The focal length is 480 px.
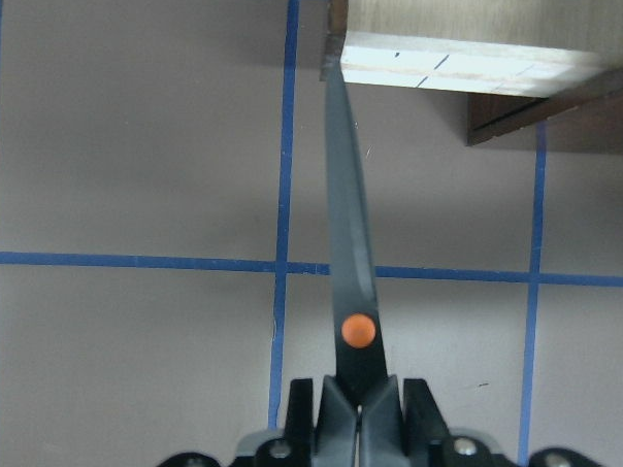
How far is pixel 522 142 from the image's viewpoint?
0.398 meters

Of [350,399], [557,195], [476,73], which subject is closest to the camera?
[350,399]

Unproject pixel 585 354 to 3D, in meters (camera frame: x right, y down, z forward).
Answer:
(0.265, 0.117, 0.455)

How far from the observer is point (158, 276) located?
16.12 inches

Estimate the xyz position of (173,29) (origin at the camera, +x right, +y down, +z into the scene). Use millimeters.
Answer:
(-116, -172, 404)

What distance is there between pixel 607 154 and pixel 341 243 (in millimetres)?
412

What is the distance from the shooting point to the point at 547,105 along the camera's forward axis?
1.015ft

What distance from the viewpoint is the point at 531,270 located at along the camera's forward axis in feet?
1.462

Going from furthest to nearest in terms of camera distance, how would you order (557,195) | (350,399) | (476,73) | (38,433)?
1. (557,195)
2. (38,433)
3. (476,73)
4. (350,399)

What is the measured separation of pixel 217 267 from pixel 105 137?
5.59 inches

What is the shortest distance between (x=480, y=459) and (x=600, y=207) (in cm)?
42.5

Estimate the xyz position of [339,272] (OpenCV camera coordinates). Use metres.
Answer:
(0.009, 0.012, 0.151)

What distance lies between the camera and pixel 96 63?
1.307 feet

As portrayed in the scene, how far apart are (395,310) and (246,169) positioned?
7.25 inches

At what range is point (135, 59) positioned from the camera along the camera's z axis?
40.2 centimetres

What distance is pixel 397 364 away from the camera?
1.426 feet

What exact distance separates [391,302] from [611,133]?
220mm

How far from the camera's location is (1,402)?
0.399 m

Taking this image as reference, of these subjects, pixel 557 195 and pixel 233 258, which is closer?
pixel 233 258

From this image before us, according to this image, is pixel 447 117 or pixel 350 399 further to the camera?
pixel 447 117

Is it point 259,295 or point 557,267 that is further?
point 557,267

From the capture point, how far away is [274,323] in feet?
1.383

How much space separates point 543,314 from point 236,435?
0.999 feet
